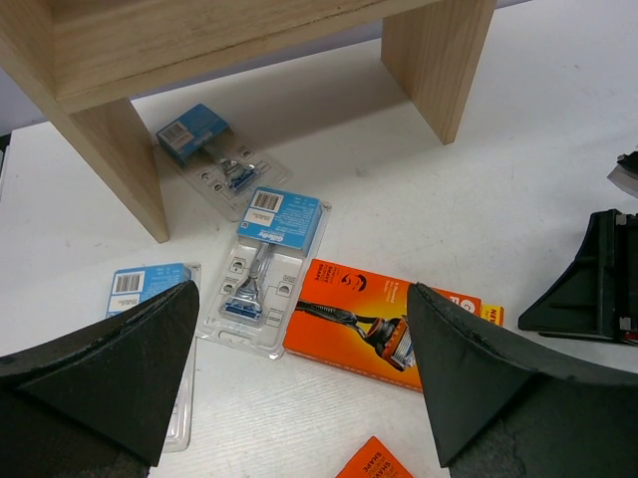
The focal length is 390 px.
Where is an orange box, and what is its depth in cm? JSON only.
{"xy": [373, 462], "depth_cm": 32.3}
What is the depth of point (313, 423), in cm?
36.3
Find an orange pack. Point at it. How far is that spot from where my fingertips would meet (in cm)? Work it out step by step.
Where the fingertips would meet: at (303, 288), depth ≈ 14.9 cm
Orange pack: at (346, 324), depth ≈ 38.1 cm
Ahead = object depth - fingertip depth = 38.1 - 14.9 = 23.2 cm
Right of the fingertips ≈ 3.4 cm
Down from the fingertips ≈ 6.1 cm
Total distance = √(ahead² + right² + down²) = √(23.2² + 3.4² + 6.1²) = 24.2 cm
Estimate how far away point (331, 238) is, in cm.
45.9
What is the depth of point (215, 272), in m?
0.449
